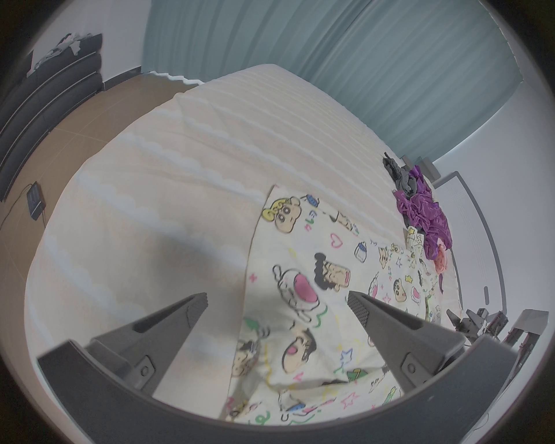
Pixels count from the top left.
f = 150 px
[INFO] the spot at (365, 127) to the spot at (224, 147) depth separation: 61.5 centimeters.
[INFO] closest to lens, the spot at (180, 152) or the spot at (233, 125): The spot at (180, 152).
[INFO] closer one (the spot at (366, 260), the spot at (275, 109)): The spot at (366, 260).
[INFO] direct distance the spot at (366, 260)–the spot at (180, 152): 30.3 centimeters.
[INFO] the spot at (350, 99) z distance from camera: 96.5 centimeters.
